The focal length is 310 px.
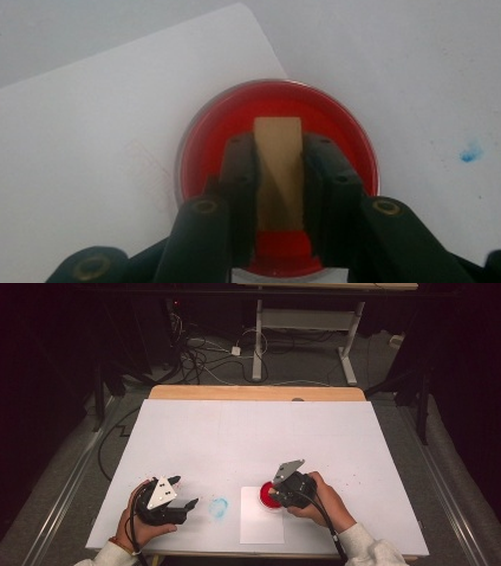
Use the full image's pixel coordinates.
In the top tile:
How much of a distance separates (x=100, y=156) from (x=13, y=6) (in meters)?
0.085

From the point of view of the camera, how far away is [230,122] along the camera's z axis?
12.3cm

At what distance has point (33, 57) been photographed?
138mm

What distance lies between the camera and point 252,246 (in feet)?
0.259

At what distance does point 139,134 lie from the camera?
0.131 m

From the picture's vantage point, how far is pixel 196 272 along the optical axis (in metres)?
0.054

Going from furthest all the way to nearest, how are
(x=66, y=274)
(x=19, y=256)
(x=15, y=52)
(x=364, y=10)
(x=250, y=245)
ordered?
(x=364, y=10), (x=15, y=52), (x=19, y=256), (x=250, y=245), (x=66, y=274)

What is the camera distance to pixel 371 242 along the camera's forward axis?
0.063m

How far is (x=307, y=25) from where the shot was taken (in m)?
0.155

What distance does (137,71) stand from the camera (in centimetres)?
13.9

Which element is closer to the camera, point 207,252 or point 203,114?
point 207,252

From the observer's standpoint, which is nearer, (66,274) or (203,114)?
(66,274)

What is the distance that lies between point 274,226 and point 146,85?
0.086 meters

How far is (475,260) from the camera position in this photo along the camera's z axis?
12.8cm

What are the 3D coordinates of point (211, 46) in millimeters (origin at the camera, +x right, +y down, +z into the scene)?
(-18, -44, 146)

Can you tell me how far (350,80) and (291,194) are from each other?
7.9 centimetres

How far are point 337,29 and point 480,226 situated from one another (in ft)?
0.366

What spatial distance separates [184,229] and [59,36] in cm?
12.5

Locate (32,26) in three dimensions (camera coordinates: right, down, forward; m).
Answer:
(-0.099, -0.052, 0.142)

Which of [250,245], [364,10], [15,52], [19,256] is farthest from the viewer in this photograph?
[364,10]

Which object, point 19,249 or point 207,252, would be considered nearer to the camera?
point 207,252

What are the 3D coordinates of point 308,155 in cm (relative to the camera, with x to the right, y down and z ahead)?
(1.7, 0.4, 9.0)

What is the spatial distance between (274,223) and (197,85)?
2.96 inches
